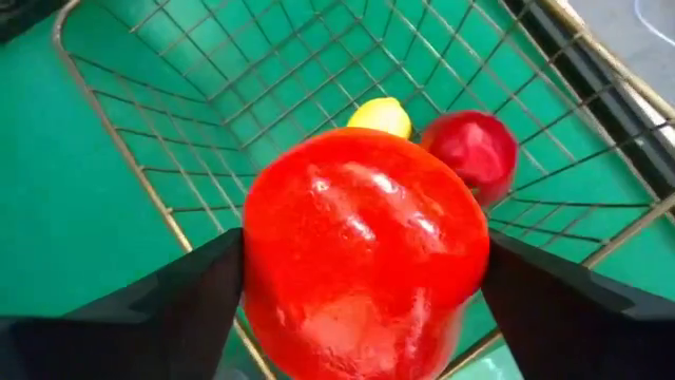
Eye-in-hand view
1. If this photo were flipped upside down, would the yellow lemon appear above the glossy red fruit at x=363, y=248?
no
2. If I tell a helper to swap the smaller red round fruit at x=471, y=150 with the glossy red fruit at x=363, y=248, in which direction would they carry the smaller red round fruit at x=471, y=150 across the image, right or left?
left
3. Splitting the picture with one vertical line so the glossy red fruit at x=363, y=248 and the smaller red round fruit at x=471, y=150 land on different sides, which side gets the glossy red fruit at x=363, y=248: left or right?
left
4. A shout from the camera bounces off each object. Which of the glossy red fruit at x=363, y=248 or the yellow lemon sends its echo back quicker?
the glossy red fruit
